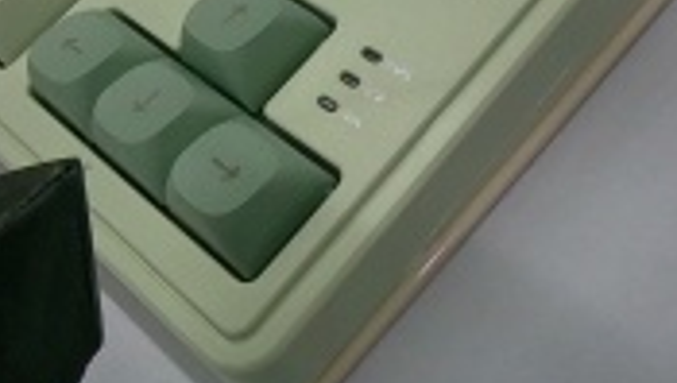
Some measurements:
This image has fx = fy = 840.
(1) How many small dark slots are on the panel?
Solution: There are three small dark slots on the panel.
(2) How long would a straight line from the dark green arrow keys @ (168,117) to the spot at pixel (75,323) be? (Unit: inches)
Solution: about 1.7 inches
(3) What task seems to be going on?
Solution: The gripper seems to be positioned near a keyboard, perhaps to press a key, though it isn't touching one.
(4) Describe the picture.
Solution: A blurry close-up shows the corner of a pale green keyboard with darker green arrow keys on a grey surface, with a dark gripper part at the left edge.
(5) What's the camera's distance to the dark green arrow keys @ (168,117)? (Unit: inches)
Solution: about 4.8 inches
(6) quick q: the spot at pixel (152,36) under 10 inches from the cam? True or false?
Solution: true
